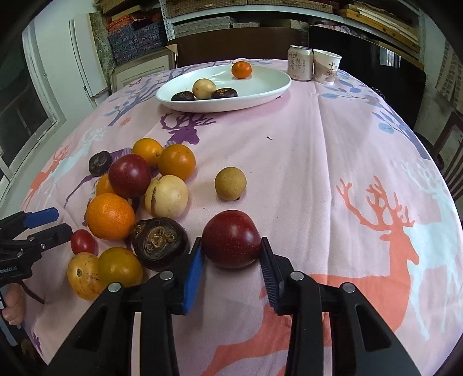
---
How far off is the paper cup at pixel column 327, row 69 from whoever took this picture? It's about 11.5 in away.
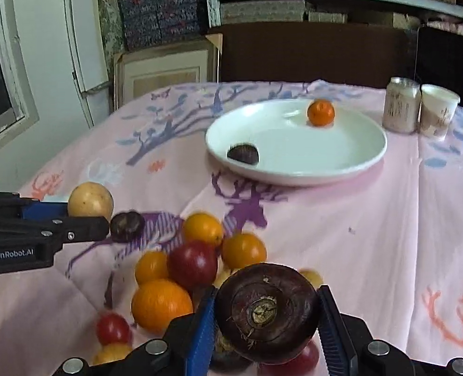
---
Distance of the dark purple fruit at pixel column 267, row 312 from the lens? Its depth is about 3.9 in.
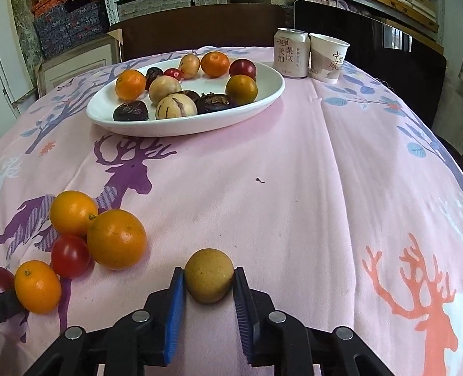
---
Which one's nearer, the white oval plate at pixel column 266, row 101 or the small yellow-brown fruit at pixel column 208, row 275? the small yellow-brown fruit
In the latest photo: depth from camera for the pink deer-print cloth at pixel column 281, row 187 That's 6.8 in.
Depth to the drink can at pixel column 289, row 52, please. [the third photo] It's 12.9 in away.
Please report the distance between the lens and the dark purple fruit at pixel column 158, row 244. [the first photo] Somewhere near 4.6 in.
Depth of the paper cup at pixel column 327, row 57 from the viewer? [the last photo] Roughly 12.4 in.
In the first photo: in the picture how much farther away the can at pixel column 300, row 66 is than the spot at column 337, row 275 8.2 in.
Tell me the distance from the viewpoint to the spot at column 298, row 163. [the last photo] 7.6 in from the camera.
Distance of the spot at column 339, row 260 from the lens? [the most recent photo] Close to 5.1 in.
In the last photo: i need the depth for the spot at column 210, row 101 Close to 8.4 in.
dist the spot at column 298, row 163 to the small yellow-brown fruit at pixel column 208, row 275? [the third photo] About 5.1 in.
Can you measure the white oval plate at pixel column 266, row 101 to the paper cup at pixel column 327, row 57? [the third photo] Looks like 8.8 in.
